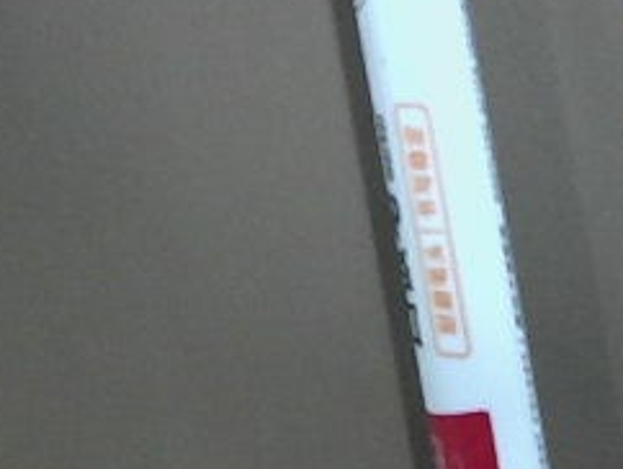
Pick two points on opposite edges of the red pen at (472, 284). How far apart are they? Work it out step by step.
Physical span ≈ 1.5 cm
Endpoints: (407, 295), (514, 277)
Apparent span = √((514 - 407)² + (295 - 277)²) = 109 px
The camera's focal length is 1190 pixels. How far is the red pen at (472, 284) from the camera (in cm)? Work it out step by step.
Depth = focal length · physical span / apparent span = 1190 · 1.5 / 109 = 16.4 cm
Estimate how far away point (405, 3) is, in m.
0.161
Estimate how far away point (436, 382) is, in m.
0.160
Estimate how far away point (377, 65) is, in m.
0.163
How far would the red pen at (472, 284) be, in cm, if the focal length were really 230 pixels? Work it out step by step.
Depth = focal length · physical span / apparent span = 230 · 1.5 / 109 = 3.2 cm
